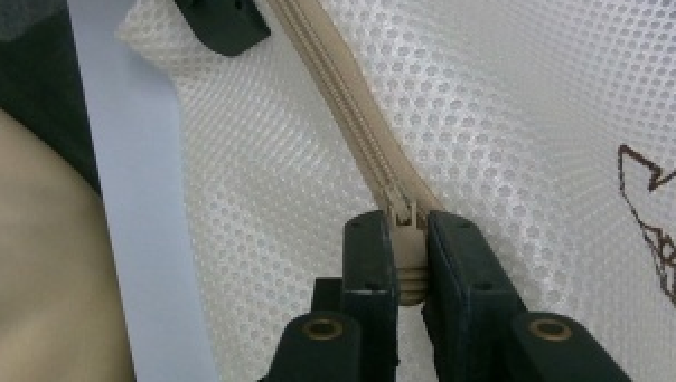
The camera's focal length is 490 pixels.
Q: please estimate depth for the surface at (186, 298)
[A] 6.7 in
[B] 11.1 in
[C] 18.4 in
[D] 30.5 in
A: A
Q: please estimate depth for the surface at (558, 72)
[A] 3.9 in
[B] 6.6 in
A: B
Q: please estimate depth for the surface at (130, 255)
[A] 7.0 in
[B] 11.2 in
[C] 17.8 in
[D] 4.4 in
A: A
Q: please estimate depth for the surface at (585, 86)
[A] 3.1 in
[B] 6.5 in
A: B
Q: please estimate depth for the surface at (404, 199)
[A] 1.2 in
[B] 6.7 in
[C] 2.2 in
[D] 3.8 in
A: D
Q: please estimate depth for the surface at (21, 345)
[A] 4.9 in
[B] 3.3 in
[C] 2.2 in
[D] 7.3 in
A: D
